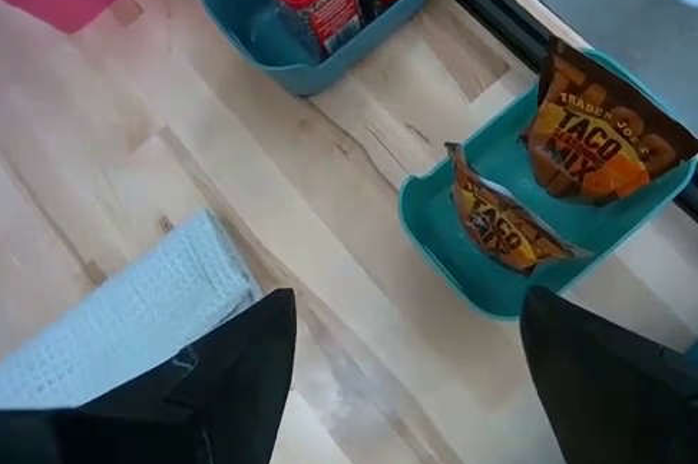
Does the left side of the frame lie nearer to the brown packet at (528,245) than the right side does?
no
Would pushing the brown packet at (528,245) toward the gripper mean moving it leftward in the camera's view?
yes
